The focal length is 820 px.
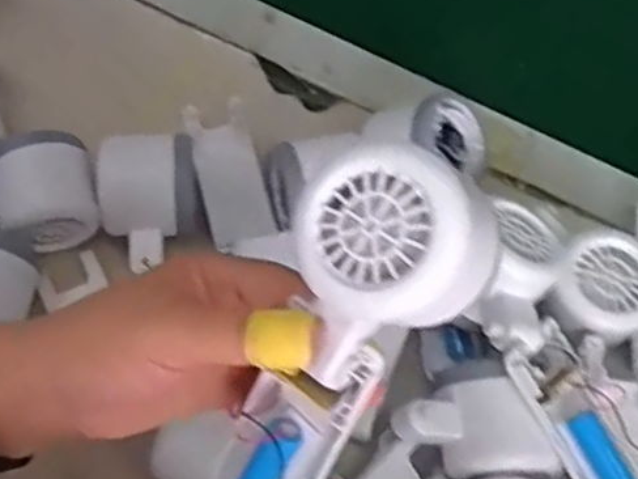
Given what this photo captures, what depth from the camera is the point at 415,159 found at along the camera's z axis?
26.0cm

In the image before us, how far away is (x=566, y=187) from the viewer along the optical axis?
0.535 metres

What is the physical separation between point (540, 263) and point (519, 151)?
122 mm

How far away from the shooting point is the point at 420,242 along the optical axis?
26.0 cm

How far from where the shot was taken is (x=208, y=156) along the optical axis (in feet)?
1.642

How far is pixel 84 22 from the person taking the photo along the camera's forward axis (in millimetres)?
658

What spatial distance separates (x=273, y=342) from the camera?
10.87 inches

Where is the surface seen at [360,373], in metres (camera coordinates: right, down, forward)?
(0.013, 0.046, 0.287)

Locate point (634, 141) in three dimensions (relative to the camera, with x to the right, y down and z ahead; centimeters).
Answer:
(22.4, -7.1, 63.2)

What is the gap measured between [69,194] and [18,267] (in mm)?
48

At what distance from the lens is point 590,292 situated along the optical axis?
1.479 feet

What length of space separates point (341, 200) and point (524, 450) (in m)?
0.202

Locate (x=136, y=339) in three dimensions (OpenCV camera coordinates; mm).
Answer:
(-64, 35, 281)

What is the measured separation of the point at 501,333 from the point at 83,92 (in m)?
0.453

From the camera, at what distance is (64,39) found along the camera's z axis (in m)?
0.664

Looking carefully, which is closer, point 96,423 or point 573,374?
point 96,423

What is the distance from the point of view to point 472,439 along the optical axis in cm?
42.0

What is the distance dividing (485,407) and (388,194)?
19.4 cm

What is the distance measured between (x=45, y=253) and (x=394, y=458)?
0.743 feet
